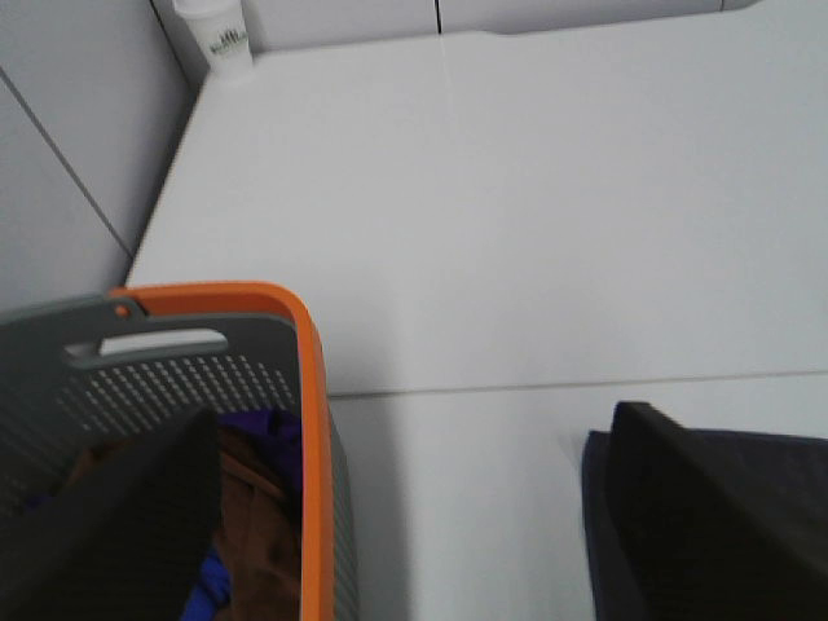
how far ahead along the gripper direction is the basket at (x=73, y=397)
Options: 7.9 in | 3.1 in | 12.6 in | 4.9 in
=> 12.6 in
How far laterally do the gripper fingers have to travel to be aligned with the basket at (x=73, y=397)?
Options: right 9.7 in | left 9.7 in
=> left 9.7 in
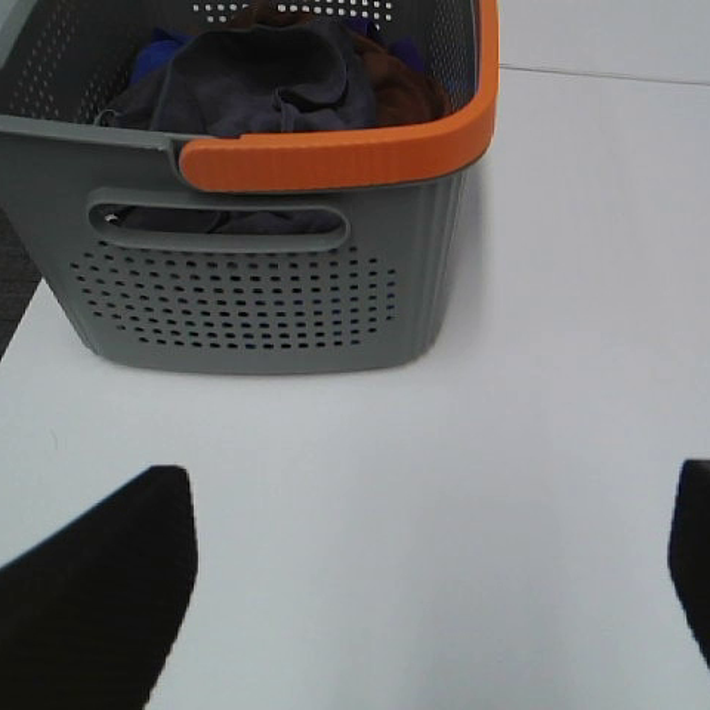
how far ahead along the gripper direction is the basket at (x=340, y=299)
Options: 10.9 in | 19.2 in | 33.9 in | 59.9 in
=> 10.9 in
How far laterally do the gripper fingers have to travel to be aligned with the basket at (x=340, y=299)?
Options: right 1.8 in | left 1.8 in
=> left 1.8 in
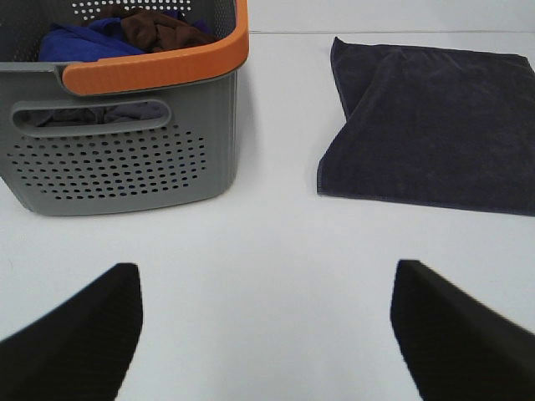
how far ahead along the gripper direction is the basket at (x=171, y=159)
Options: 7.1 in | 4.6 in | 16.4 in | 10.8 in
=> 10.8 in
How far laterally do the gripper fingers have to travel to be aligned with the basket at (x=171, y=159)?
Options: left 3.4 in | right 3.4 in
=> left 3.4 in
